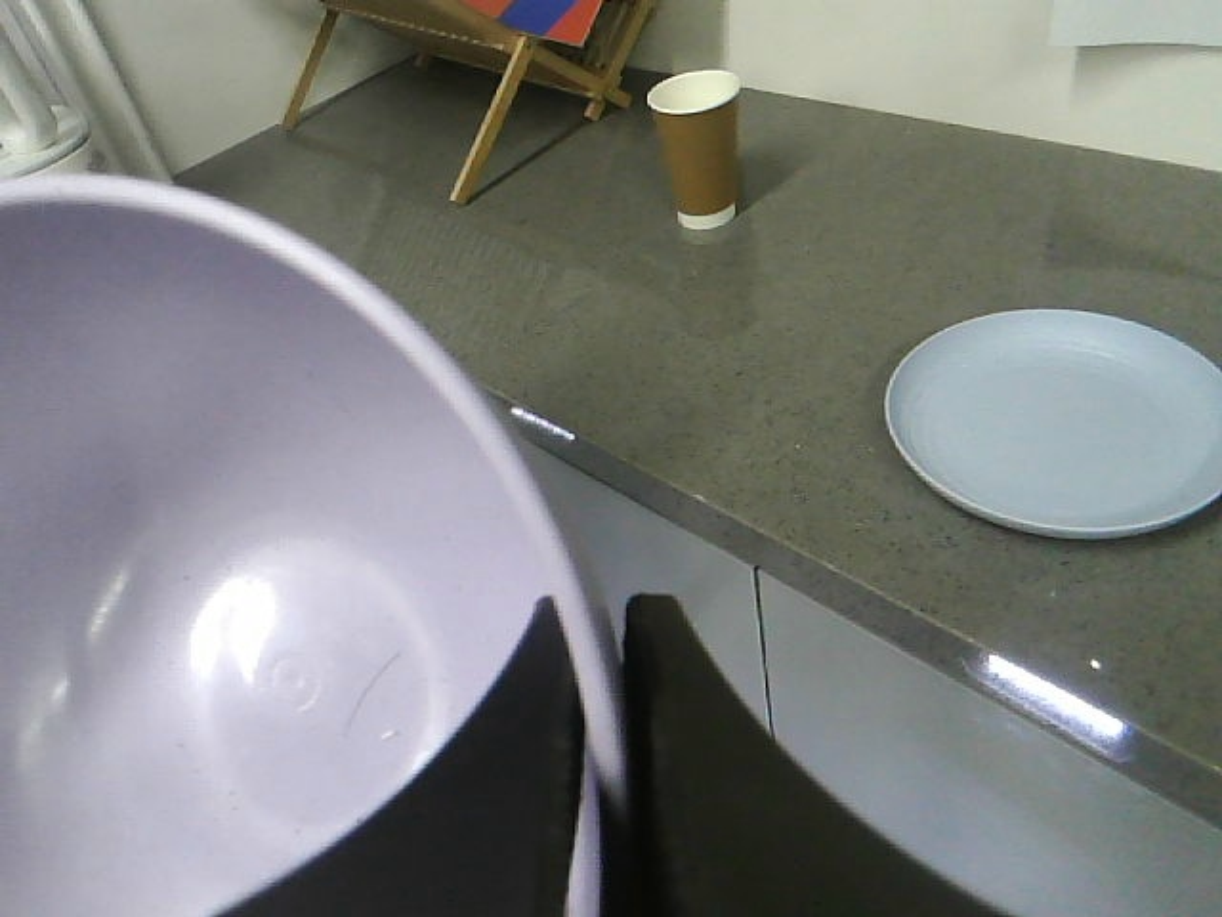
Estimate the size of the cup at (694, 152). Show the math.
Real span ~ 14.7 cm
Endpoints: (694, 71), (694, 228)
Span in pixels = 228 - 71 = 157 px
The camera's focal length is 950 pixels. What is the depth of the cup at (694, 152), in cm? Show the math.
Depth = focal length * real span / span in pixels = 950 * 14.7 / 157 = 88.9 cm
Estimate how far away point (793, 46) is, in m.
1.114
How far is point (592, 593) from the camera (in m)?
0.110
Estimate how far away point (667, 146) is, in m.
0.908
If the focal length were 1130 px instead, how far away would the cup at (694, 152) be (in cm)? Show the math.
Depth = focal length * real span / span in pixels = 1130 * 14.7 / 157 = 105.8 cm
